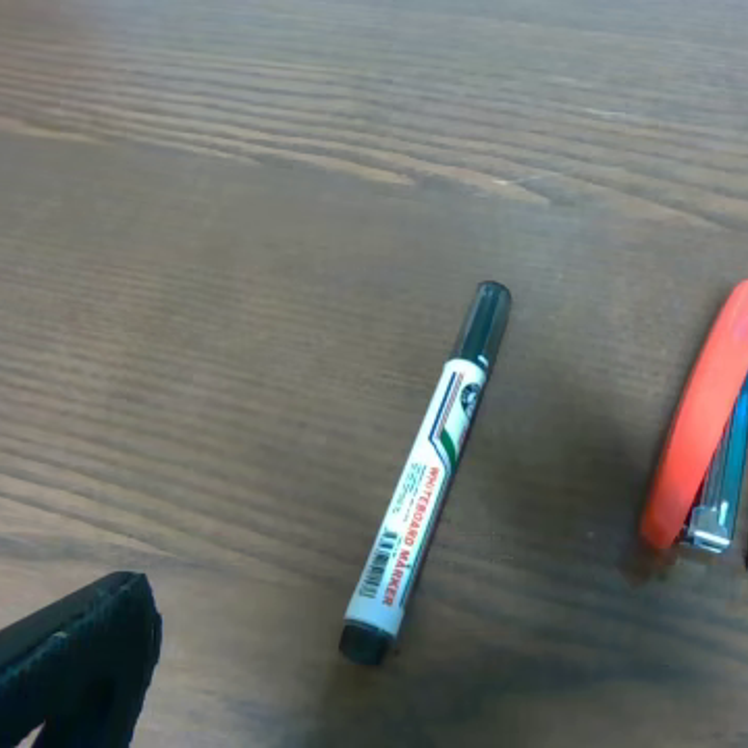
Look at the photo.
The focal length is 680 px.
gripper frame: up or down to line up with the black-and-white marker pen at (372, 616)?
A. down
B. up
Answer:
A. down
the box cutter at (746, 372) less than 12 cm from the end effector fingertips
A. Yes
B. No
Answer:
B. No
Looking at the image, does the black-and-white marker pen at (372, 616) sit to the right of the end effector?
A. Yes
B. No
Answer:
B. No
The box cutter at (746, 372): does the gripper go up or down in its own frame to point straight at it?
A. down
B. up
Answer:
A. down
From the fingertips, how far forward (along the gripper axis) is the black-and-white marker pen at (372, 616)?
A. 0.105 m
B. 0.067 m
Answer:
B. 0.067 m
